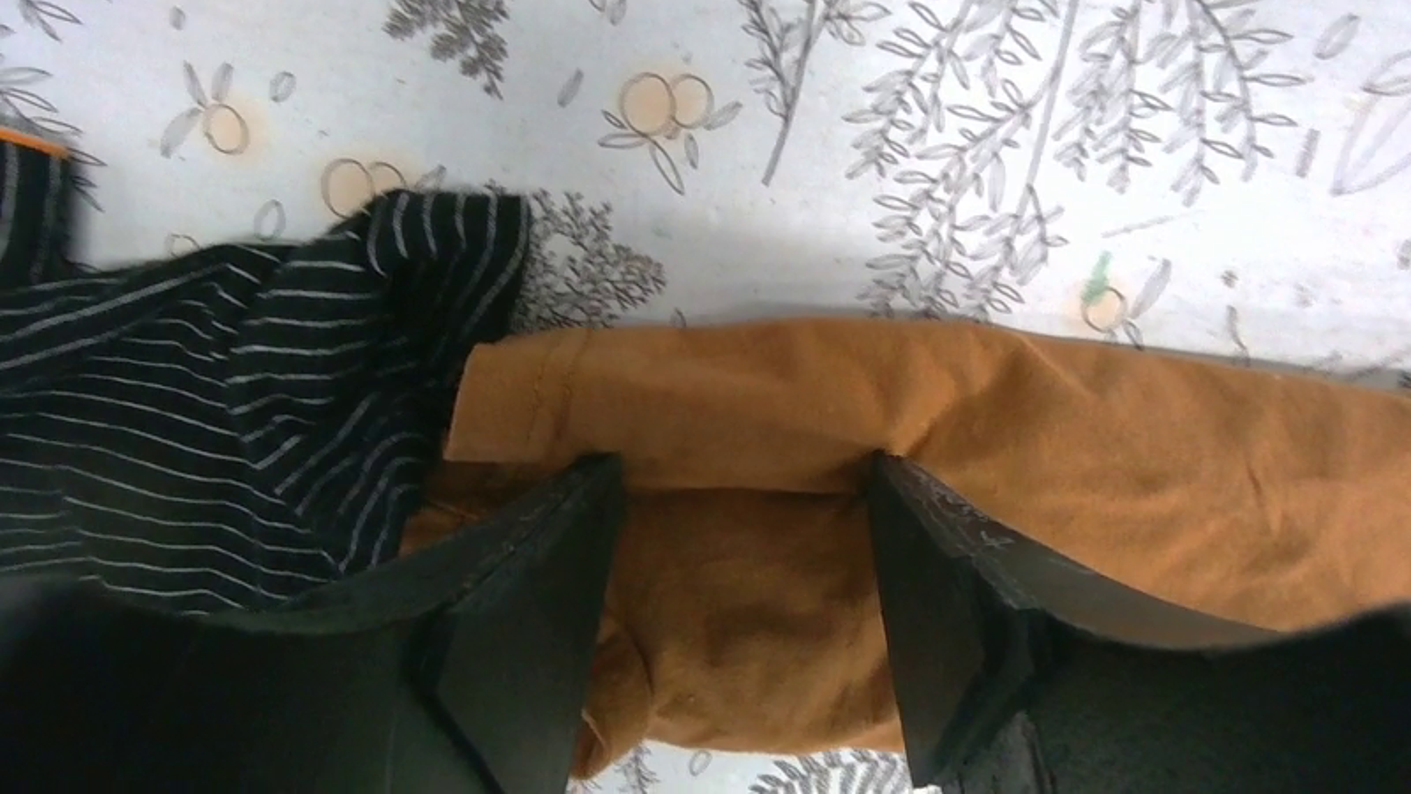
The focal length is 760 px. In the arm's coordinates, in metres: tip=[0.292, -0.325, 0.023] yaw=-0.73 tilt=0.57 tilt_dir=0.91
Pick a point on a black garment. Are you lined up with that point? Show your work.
Black garment: at (231, 374)
Where the gripper would land: (740, 474)
Gap right in the image ≈ -0.090 m
Gap up in the image ≈ 0.023 m
Image right, in the arm's axes = (cos(yaw), sin(yaw)) = (cos(-0.73), sin(-0.73)) = (0.745, -0.667)
Image up, in the arm's axes = (-sin(yaw), cos(yaw)) = (0.667, 0.745)
Move = gap right · image right + gap up · image up = -0.090 · (0.745, -0.667) + 0.023 · (0.667, 0.745) = (-0.052, 0.077) m
New position = tip + move = (0.292, -0.325) + (-0.052, 0.077) = (0.240, -0.248) m
Distance to move = √((-0.052)² + 0.077²) = 0.093 m
Lined up (within 0.02 m)? 0.093 ≥ 0.02, so no
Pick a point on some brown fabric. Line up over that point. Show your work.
Brown fabric: at (1279, 498)
Where the gripper would land: (740, 474)
Gap right in the image ≈ 0.097 m
Gap up in the image ≈ 0.002 m
Image right, in the arm's axes = (cos(yaw), sin(yaw)) = (cos(-0.73), sin(-0.73)) = (0.745, -0.667)
Image up, in the arm's axes = (-sin(yaw), cos(yaw)) = (0.667, 0.745)
Move = gap right · image right + gap up · image up = 0.097 · (0.745, -0.667) + 0.002 · (0.667, 0.745) = (0.074, -0.063) m
New position = tip + move = (0.292, -0.325) + (0.074, -0.063) = (0.366, -0.388) m
Distance to move = √(0.074² + (-0.063)²) = 0.097 m
Already lined up (within 0.02 m)? 0.097 ≥ 0.02, so no
